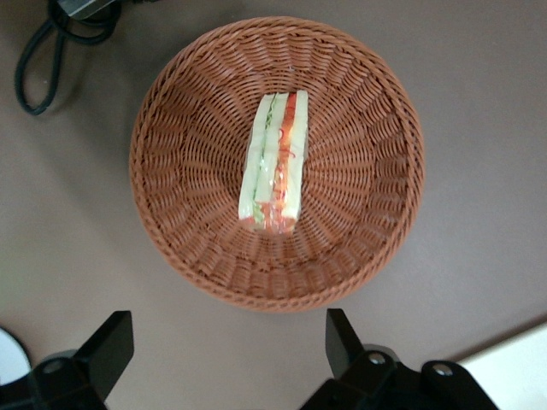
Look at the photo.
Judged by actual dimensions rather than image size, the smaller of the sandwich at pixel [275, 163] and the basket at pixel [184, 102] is the sandwich.
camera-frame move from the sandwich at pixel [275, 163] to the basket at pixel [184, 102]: 97 millimetres to the left, 71 millimetres up and 47 millimetres forward
